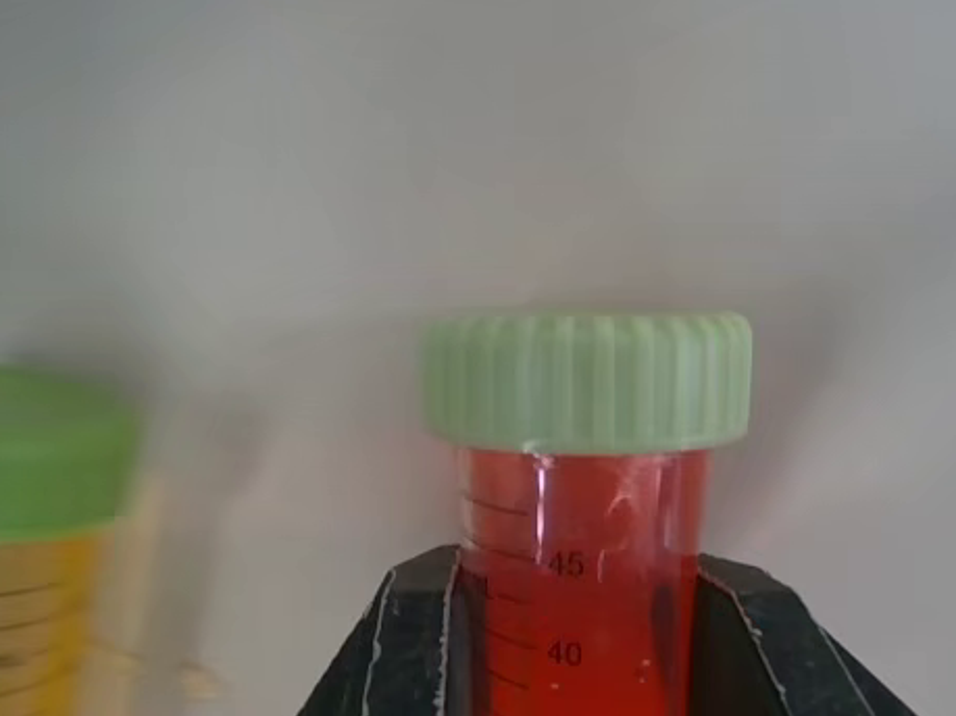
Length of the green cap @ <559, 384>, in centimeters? 3.3 centimeters
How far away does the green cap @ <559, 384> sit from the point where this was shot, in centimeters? 7.7 centimeters
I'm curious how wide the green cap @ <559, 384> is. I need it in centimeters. 1.3 centimeters
